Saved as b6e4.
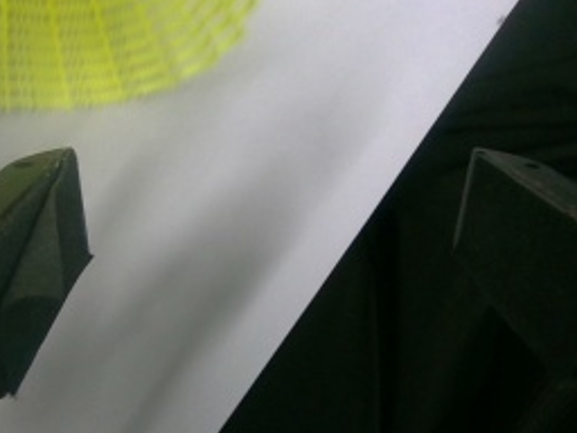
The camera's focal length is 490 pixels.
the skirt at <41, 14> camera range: 0.10 m
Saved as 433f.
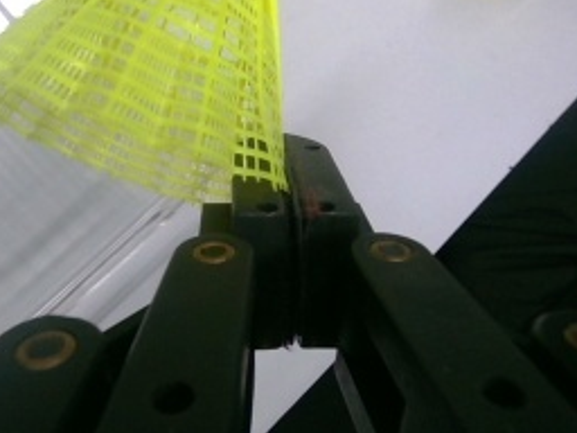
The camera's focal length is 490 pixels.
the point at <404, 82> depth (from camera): 0.26 m
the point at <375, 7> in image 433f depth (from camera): 0.26 m
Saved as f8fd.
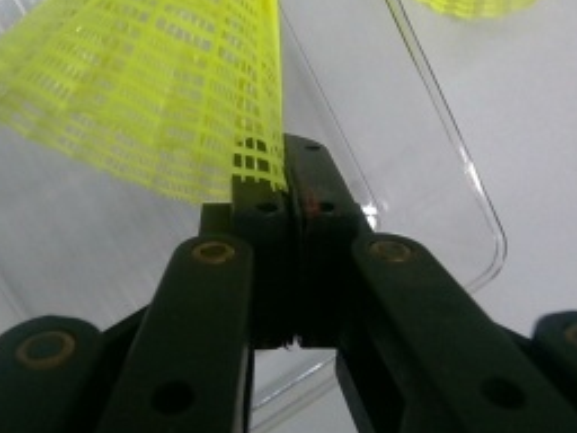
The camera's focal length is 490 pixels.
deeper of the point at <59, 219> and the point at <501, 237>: the point at <501, 237>
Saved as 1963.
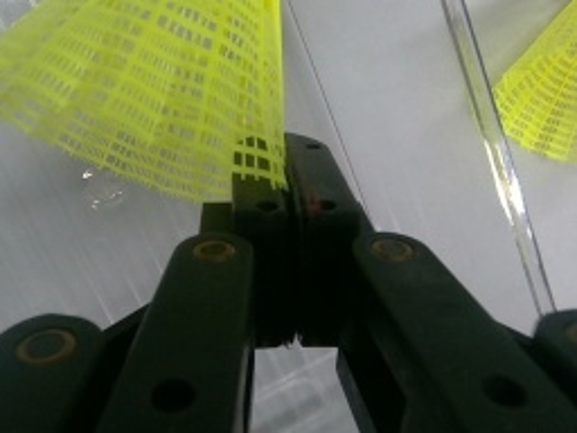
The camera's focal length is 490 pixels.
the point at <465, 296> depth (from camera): 0.07 m
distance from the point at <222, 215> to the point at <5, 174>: 0.08 m
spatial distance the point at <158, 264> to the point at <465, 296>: 0.11 m
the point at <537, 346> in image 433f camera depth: 0.07 m
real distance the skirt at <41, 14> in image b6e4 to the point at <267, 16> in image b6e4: 0.05 m
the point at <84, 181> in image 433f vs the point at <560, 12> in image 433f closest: the point at <84, 181> in image 433f
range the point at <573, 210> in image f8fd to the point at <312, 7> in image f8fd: 0.17 m
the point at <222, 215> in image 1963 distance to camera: 0.10 m
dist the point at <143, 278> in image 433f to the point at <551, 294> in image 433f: 0.28 m
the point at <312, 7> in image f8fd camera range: 0.21 m
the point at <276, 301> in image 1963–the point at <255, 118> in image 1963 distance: 0.04 m
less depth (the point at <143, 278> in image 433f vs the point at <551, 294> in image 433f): the point at <143, 278> in image 433f
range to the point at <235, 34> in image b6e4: 0.12 m
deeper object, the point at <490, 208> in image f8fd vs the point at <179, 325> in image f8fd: the point at <490, 208> in image f8fd
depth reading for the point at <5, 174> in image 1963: 0.14 m
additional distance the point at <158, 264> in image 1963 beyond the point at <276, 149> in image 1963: 0.05 m
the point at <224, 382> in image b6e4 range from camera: 0.13 m
